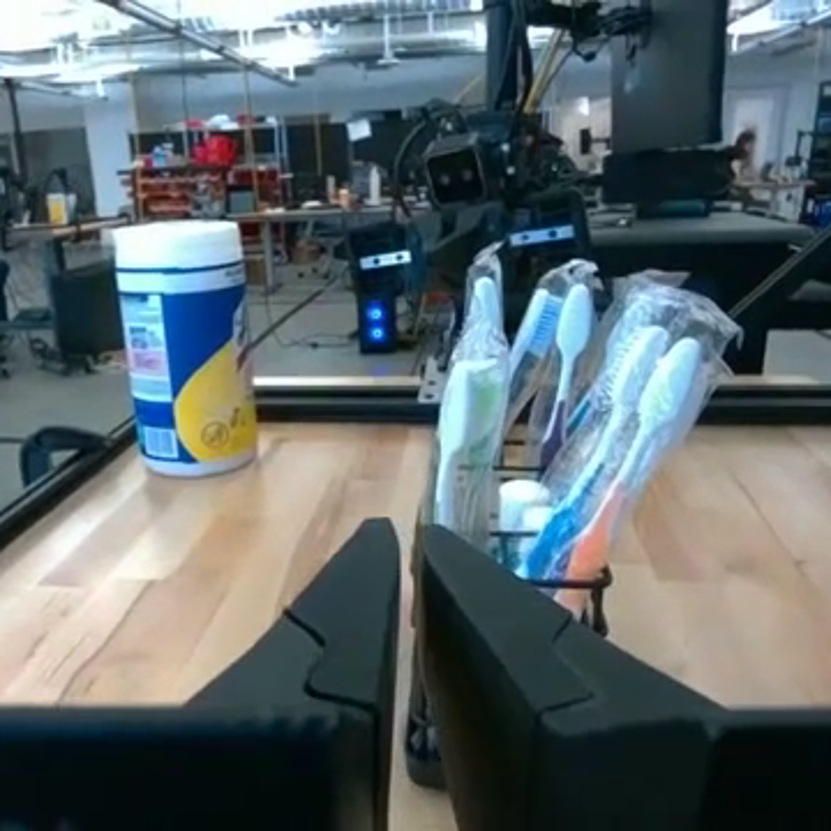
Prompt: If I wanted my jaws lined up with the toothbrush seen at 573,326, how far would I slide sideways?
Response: Something like 9.8 cm right.

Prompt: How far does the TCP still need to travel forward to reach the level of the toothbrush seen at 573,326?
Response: Around 24.1 cm forward.

